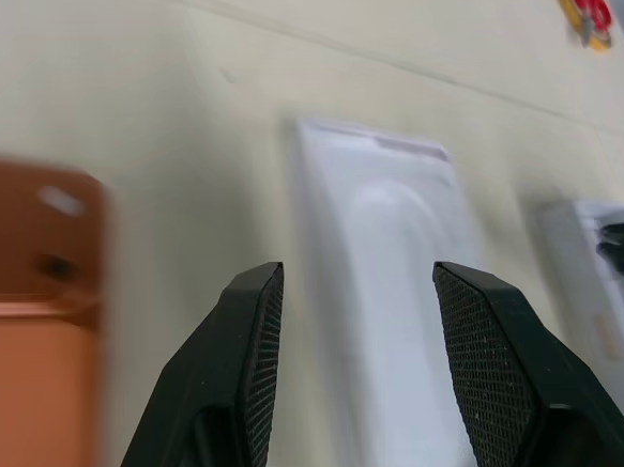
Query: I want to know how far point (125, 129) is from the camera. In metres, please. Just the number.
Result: 0.156
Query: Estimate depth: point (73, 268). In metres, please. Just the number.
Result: 0.119
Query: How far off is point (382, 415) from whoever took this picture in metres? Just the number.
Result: 0.168
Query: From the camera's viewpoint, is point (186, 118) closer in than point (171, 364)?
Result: nope
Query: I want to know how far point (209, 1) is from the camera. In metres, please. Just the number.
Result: 0.200
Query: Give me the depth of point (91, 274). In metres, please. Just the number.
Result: 0.122
